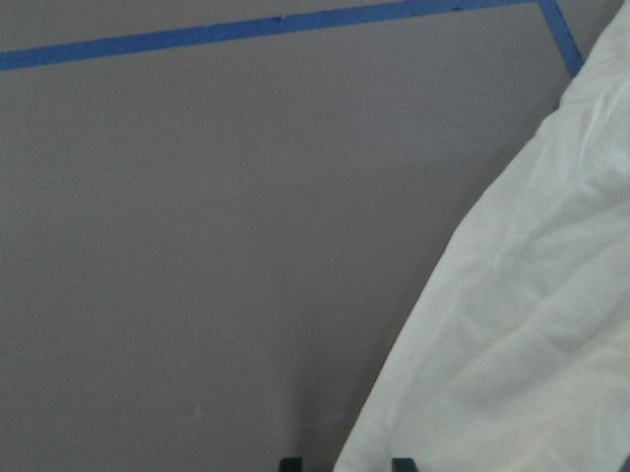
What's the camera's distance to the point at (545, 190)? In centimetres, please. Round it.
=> ~18 centimetres.
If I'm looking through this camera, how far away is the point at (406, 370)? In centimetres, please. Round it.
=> ~16 centimetres.
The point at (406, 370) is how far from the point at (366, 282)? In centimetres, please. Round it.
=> ~4 centimetres.
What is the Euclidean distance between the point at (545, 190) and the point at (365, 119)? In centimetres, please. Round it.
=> ~8 centimetres.
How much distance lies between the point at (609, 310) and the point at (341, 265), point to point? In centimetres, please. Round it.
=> ~10 centimetres.
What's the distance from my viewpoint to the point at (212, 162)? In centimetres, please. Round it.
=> ~19 centimetres.
